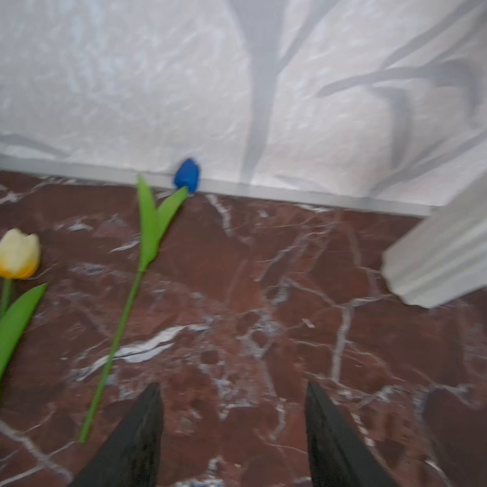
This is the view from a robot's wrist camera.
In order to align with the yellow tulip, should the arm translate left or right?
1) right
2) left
2
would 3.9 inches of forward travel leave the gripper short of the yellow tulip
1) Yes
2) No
1
